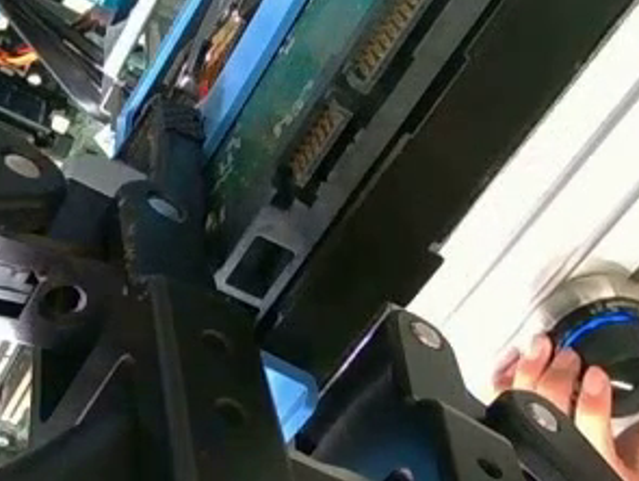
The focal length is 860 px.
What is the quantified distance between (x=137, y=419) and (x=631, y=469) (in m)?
0.473

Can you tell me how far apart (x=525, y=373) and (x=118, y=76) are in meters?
0.323

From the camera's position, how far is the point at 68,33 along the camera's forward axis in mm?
299

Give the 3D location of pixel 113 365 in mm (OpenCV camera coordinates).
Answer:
(-23, 14, 92)

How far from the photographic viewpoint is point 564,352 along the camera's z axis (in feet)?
1.575

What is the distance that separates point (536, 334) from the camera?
493 mm

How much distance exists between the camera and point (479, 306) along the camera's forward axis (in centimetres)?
49.7

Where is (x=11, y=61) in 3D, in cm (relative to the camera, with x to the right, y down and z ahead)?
(-12.0, -7.0, 32.3)

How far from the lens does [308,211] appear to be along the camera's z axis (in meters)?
0.128

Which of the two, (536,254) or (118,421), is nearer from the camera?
(118,421)

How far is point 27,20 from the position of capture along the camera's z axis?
29.1 cm

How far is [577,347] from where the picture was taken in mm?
479

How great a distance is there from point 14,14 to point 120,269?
21.4cm

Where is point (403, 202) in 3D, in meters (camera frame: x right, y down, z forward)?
(0.012, -0.005, 0.127)

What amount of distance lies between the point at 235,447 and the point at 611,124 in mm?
410

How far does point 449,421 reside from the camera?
0.100m

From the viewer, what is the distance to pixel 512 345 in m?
0.517

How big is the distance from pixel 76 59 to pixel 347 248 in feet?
0.660

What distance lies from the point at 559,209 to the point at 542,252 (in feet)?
0.088
